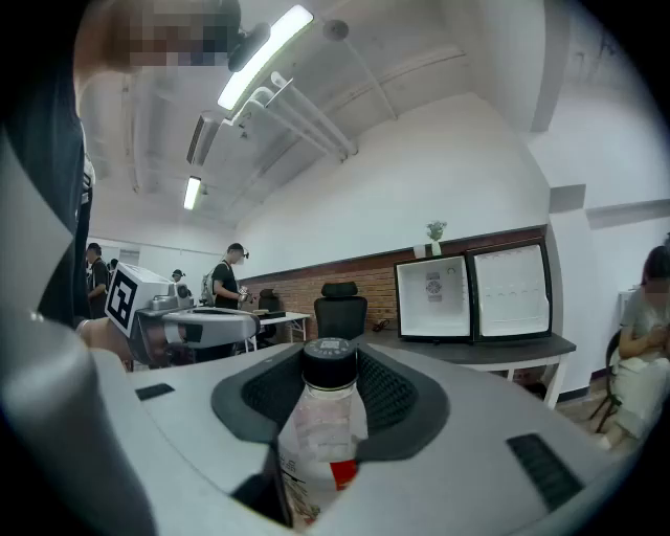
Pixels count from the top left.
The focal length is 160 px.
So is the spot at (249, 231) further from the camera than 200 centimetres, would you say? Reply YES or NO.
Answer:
YES.
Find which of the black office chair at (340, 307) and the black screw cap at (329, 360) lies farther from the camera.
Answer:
The black office chair.
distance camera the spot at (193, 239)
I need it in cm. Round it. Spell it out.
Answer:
Three hundred twenty-six centimetres.
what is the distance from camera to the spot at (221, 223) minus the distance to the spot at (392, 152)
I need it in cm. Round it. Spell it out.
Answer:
Two hundred thirty-six centimetres.
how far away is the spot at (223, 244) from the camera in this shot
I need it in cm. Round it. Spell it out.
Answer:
Three hundred eighty-six centimetres.
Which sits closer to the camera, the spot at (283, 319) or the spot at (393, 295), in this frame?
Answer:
The spot at (393, 295).
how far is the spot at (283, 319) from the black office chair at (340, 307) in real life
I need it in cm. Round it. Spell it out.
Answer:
Eighty-eight centimetres.
